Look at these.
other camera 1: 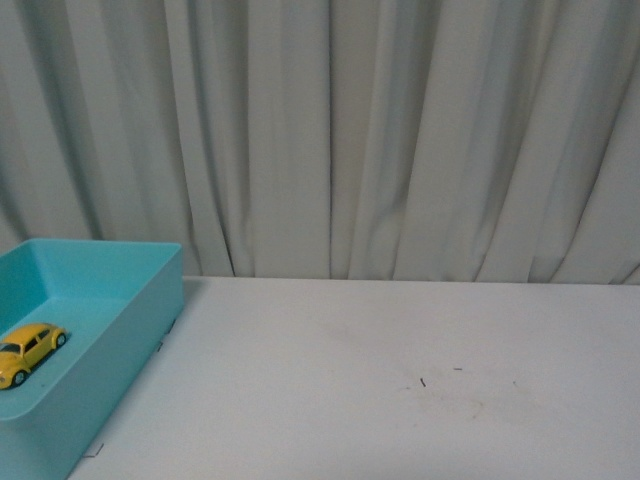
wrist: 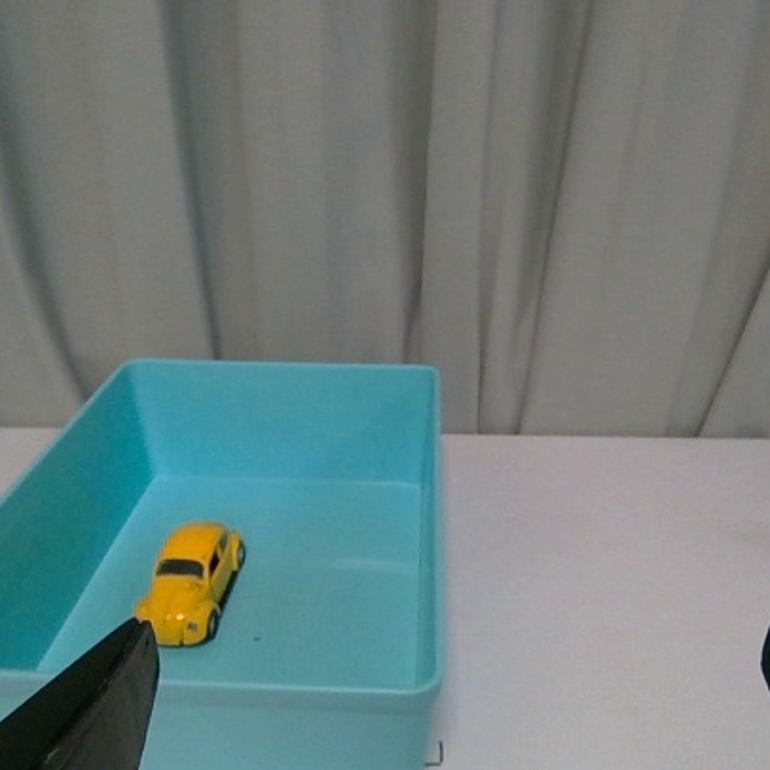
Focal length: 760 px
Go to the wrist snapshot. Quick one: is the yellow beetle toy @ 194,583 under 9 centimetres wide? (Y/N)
Y
